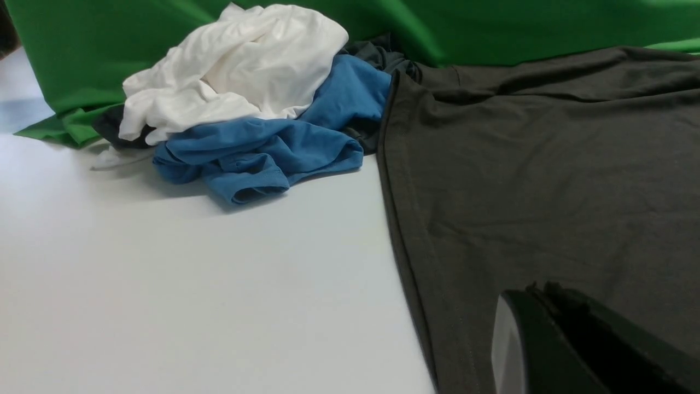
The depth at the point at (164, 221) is 431 mm.
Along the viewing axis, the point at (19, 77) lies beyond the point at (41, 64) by 230 mm.
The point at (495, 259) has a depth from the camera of 353 mm.
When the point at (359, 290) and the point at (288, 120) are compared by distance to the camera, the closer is the point at (359, 290).
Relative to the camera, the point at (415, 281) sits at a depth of 340 mm.
